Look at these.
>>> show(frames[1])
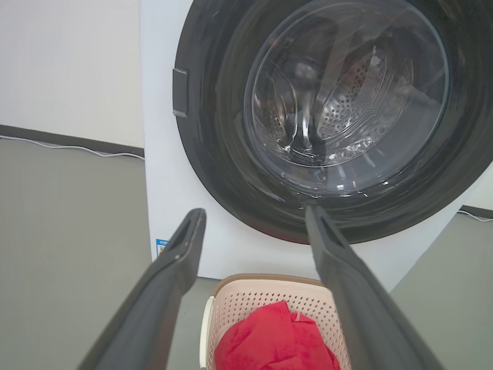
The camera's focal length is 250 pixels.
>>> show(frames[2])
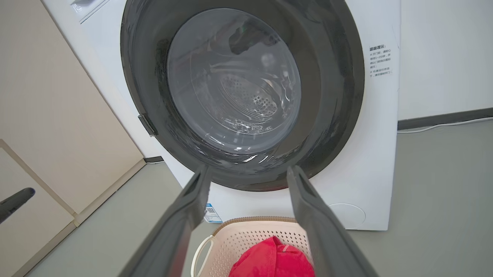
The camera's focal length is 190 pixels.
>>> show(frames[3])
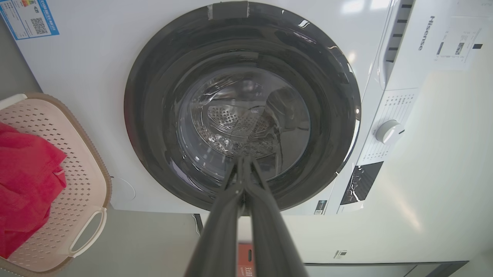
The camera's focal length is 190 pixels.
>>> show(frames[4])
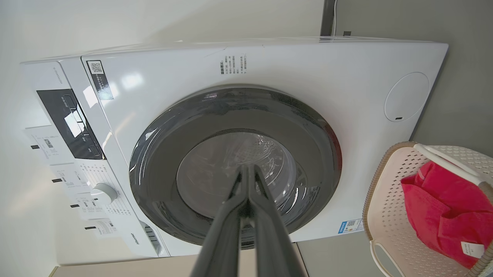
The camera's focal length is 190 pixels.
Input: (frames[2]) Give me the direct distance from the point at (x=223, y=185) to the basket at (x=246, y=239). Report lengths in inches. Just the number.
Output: 6.3
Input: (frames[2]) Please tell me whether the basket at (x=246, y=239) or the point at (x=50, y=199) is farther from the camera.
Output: point at (x=50, y=199)
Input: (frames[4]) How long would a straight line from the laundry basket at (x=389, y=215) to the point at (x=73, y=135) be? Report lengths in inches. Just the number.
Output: 28.6
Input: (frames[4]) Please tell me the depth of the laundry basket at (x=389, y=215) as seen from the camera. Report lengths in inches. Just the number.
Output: 17.7
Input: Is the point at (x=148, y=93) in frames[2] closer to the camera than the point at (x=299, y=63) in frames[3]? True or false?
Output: False
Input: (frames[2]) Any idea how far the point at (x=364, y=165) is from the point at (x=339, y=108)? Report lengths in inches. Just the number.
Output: 5.9
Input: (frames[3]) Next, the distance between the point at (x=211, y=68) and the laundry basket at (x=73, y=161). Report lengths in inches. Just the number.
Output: 14.3
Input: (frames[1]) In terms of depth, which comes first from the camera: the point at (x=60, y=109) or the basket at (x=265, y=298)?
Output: basket at (x=265, y=298)
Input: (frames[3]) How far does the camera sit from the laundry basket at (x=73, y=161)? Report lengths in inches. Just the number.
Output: 15.4
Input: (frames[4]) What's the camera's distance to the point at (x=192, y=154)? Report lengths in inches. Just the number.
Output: 16.4
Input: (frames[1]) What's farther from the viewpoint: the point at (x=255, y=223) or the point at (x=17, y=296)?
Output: point at (x=17, y=296)
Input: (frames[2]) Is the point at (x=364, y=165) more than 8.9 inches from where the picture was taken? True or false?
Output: True
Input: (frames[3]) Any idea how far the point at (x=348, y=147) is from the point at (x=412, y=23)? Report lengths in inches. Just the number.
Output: 9.1
